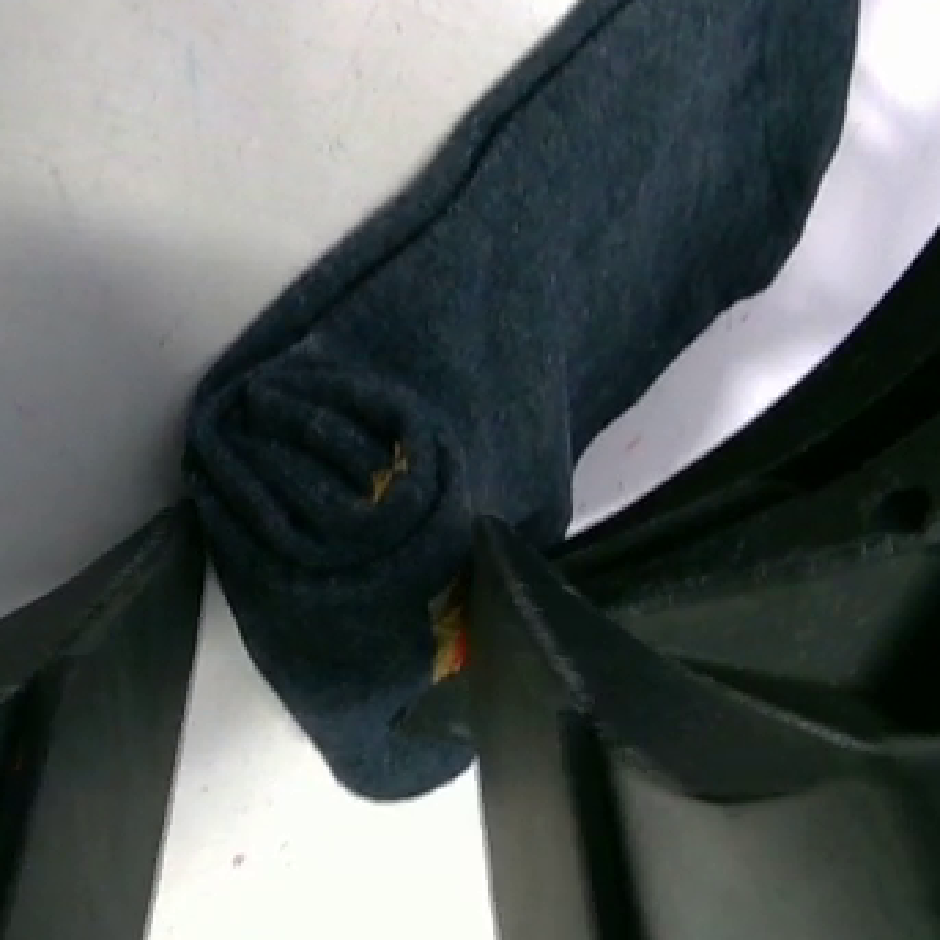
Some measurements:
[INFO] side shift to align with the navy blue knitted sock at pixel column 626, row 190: Right by 4.8 centimetres.
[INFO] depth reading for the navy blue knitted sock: 17.9 centimetres.
